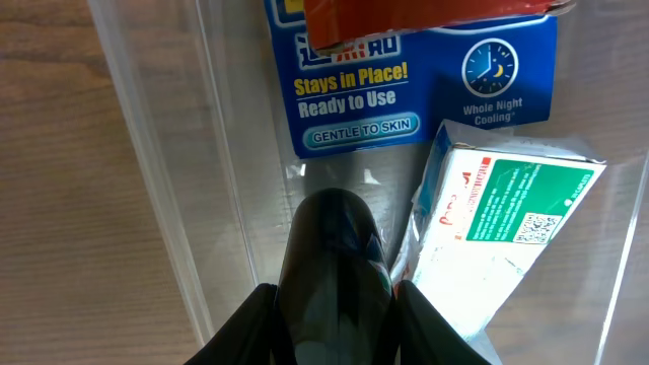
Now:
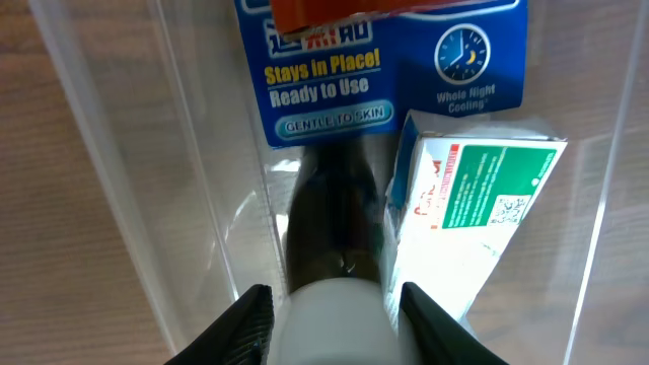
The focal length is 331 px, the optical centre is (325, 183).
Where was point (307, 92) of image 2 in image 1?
[335, 104]
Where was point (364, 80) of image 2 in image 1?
[391, 93]
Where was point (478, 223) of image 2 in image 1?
[503, 239]
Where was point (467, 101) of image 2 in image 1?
[494, 114]
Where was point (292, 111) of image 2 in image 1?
[320, 121]
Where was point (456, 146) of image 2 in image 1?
[488, 160]
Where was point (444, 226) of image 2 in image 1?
[468, 238]
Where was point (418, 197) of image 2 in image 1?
[444, 206]
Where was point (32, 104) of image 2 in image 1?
[70, 111]
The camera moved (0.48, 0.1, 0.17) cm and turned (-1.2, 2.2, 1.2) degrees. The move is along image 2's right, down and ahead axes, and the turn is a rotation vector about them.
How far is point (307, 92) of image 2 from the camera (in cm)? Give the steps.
Match in image 1: (335, 104)
Lens distortion: small
With the camera's turn undone = (335, 104) rotated by (1.2, -2.2, -1.2) degrees = (321, 97)
Parallax in x = 321 - 307 = 14 px
Pixels from centre = 321 - 325 = -4 px
Depth = (focal length * move right - pixels from centre * move ahead) / parallax = (331 * 0.48 - (-4) * 0.17) / 14 = (158.88 - (-0.68)) / 14 = 159.56 / 14 = 11.4 cm
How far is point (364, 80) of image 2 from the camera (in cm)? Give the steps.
Match in image 1: (391, 93)
Lens distortion: small
With the camera's turn undone = (391, 93) rotated by (1.2, -2.2, -1.2) degrees = (376, 85)
Parallax in x = 376 - 364 = 12 px
Pixels from centre = 376 - 325 = 51 px
Depth = (focal length * move right - pixels from centre * move ahead) / parallax = (331 * 0.48 - 51 * 0.17) / 12 = (158.88 - 8.67) / 12 = 150.21 / 12 = 12.5 cm
